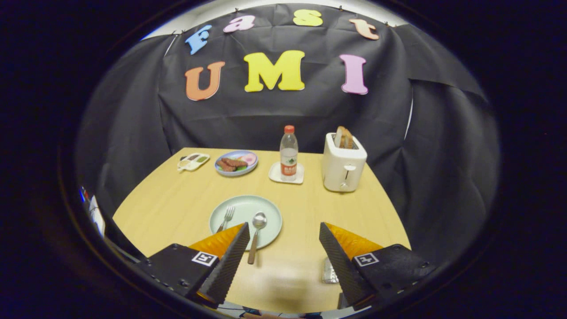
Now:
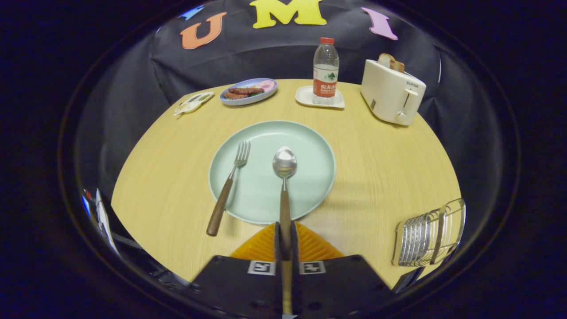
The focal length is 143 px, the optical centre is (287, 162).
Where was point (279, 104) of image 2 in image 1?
[256, 179]
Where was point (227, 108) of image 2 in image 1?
[220, 176]
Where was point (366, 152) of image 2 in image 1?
[309, 216]
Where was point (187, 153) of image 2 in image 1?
[191, 206]
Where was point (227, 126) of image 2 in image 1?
[219, 193]
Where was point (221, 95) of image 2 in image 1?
[216, 163]
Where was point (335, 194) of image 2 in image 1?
[281, 242]
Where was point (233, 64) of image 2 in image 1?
[226, 129]
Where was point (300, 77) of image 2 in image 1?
[279, 147]
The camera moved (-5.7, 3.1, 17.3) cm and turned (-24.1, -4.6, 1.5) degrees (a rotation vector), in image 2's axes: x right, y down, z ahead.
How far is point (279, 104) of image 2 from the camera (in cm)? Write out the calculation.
In image 1: (256, 179)
Lens distortion: too large to triangulate
Depth ~ 37.4 cm
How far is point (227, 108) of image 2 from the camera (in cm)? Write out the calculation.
In image 1: (220, 176)
Lens distortion: too large to triangulate
Depth ~ 39.2 cm
